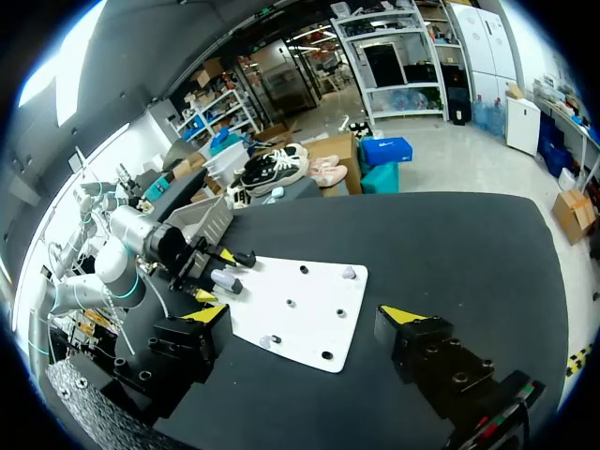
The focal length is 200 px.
The distance from the camera to the spot at column 269, row 77 is 3.8 m.
The front-to-back separation from the spot at column 354, row 223 back to the spot at column 193, row 194 is 1.0 m.
Comparing the spot at column 349, row 151 and the spot at column 345, row 87, the more distant object is the spot at column 345, row 87.
The distance between the lens and the spot at column 365, row 115 is 2.8 m.
The camera's distance to the spot at column 164, row 160 comes out to 3.2 m.
From the spot at column 193, row 194 to the spot at column 365, row 115 it is 3.0 m.
